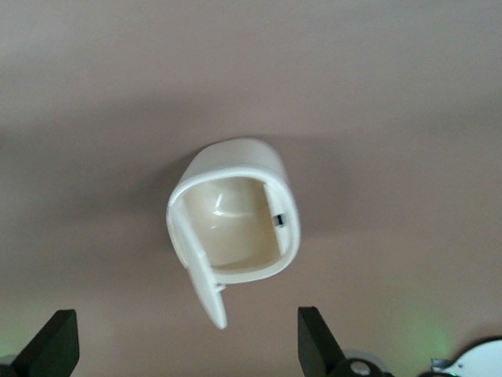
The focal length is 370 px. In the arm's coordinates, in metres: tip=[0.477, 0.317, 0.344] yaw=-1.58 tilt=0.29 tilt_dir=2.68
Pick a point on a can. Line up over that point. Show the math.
Can: pixel (235, 223)
Going straight down, the gripper lands at: (242, 114)
Gap right in the image ≈ -0.008 m
Gap up in the image ≈ -0.142 m
Image right, in the arm's axes = (cos(yaw), sin(yaw)) = (cos(-1.58), sin(-1.58)) = (-0.009, -1.000)
Image up, in the arm's axes = (-sin(yaw), cos(yaw)) = (1.000, -0.009)
Move = gap right · image right + gap up · image up = -0.008 · (-0.009, -1.000) + (-0.142) · (1.000, -0.009) = (-0.142, 0.009) m
Target = tip + move = (0.477, 0.317) + (-0.142, 0.009) = (0.335, 0.326) m
Length of the move = √((-0.142)² + 0.009²) = 0.142 m
Lined up before the move (within 0.02 m)? 0.142 ≥ 0.02, so no
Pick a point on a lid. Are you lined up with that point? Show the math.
Lid: pixel (206, 283)
Going straight down, the gripper lands at: (242, 114)
Gap right in the image ≈ -0.025 m
Gap up in the image ≈ -0.133 m
Image right, in the arm's axes = (cos(yaw), sin(yaw)) = (cos(-1.58), sin(-1.58)) = (-0.009, -1.000)
Image up, in the arm's axes = (-sin(yaw), cos(yaw)) = (1.000, -0.009)
Move = gap right · image right + gap up · image up = -0.025 · (-0.009, -1.000) + (-0.133) · (1.000, -0.009) = (-0.133, 0.026) m
Target = tip + move = (0.477, 0.317) + (-0.133, 0.026) = (0.344, 0.343) m
Length of the move = √((-0.133)² + 0.026²) = 0.136 m
Lined up (within 0.02 m)? 0.136 ≥ 0.02, so no
